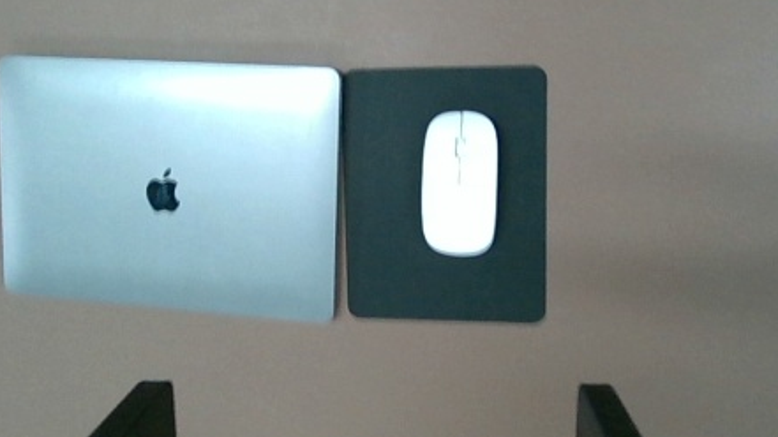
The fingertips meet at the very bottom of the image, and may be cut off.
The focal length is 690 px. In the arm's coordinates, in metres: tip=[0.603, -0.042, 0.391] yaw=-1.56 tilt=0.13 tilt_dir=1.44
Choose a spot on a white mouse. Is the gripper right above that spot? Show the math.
White mouse: pixel (461, 143)
Where the gripper would land: (467, 206)
Gap right in the image ≈ -0.003 m
Gap up in the image ≈ 0.049 m
Image right, in the arm's axes = (cos(yaw), sin(yaw)) = (cos(-1.56), sin(-1.56)) = (0.011, -1.000)
Image up, in the arm's axes = (-sin(yaw), cos(yaw)) = (1.000, 0.011)
Move = gap right × image right + gap up × image up = -0.003 × (0.011, -1.000) + 0.049 × (1.000, 0.011) = (0.049, 0.004) m
Target = tip + move = (0.603, -0.042) + (0.049, 0.004) = (0.652, -0.038) m
Length of the move = √(0.049² + 0.004²) = 0.049 m
Lined up (within 0.02 m)? 0.049 ≥ 0.02, so no
